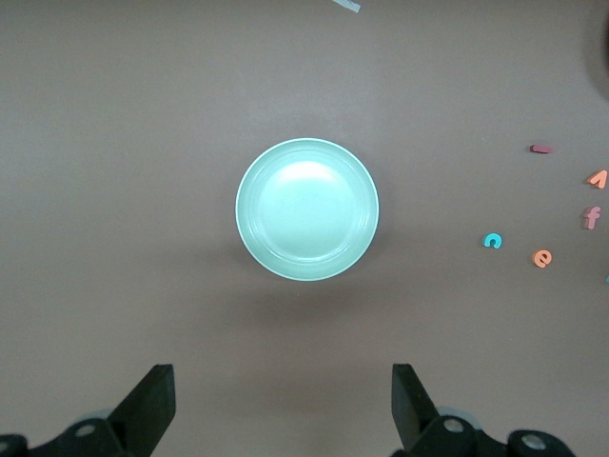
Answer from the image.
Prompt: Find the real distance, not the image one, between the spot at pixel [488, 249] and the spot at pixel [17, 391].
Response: 755 millimeters

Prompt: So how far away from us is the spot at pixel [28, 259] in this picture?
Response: 539 millimeters

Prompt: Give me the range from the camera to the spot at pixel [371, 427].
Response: 587 millimeters

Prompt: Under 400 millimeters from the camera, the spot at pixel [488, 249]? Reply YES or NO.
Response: NO

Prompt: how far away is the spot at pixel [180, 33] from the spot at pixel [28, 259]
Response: 394 millimeters

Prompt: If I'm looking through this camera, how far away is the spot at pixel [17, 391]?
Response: 571 millimeters

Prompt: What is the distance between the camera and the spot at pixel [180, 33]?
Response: 494 millimeters

